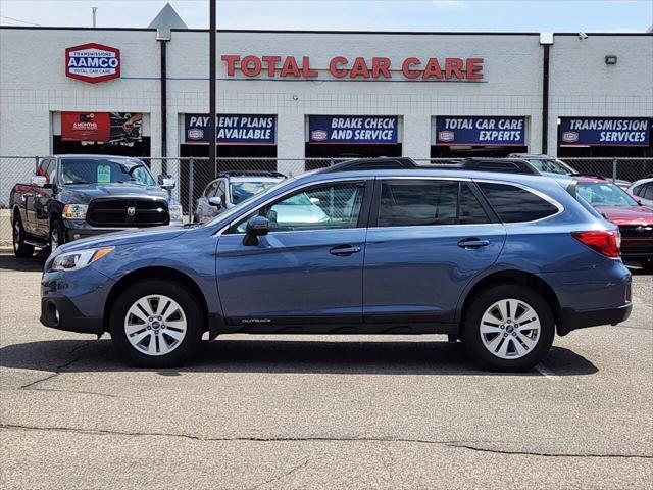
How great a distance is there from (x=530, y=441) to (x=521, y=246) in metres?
2.42

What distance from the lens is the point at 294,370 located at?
796 cm

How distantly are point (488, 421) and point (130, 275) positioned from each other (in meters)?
3.35

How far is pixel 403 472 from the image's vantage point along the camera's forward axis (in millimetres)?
5168

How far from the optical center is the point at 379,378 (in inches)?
301

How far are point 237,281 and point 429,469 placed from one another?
306 cm

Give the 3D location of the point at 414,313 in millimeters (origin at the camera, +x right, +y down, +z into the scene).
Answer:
(755, 589, 7852)

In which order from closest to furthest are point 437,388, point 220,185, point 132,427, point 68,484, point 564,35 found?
1. point 68,484
2. point 132,427
3. point 437,388
4. point 220,185
5. point 564,35

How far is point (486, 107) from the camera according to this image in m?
31.0

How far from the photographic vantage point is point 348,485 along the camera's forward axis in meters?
4.93

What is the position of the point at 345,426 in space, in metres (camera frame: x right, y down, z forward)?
(0.13, 1.20, 6.10)

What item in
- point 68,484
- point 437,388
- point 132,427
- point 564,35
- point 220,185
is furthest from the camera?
point 564,35

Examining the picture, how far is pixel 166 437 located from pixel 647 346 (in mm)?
5601

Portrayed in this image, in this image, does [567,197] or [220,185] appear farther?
[220,185]

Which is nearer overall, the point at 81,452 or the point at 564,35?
the point at 81,452

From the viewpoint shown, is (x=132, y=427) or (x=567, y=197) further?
(x=567, y=197)

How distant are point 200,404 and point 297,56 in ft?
82.2

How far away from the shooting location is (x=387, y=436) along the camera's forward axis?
587cm

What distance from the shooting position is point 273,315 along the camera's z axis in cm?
784

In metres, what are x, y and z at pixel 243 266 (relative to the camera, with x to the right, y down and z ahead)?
(-0.71, 0.19, 7.81)

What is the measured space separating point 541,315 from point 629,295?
870 mm

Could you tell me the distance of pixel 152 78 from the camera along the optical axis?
3045 cm

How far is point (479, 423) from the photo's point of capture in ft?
20.5
